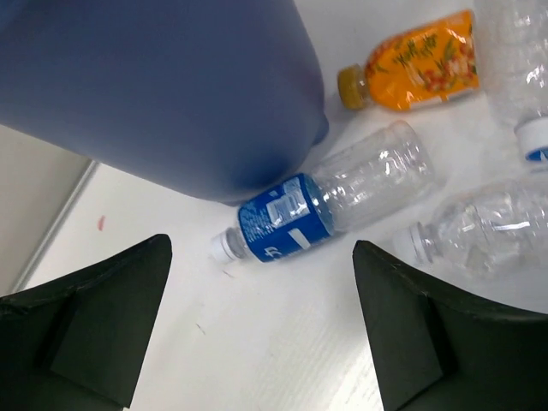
Suppose the right side of the image were blacked out. Would the blue-labelled bottle at x=370, y=180 be hidden?
yes

Someone who gets it wrong says the blue-labelled bottle at x=370, y=180 is on which side of the gripper in the camera view, right or left?
left

After a pan to centre the orange bottle at x=423, y=66 that goes twice as far as needed, on which side of centre does the orange bottle at x=423, y=66 end up, left or right?
left

Sorting detections by x descending, would the orange bottle at x=423, y=66 come after or before an object sitting exactly at the image centre?
before

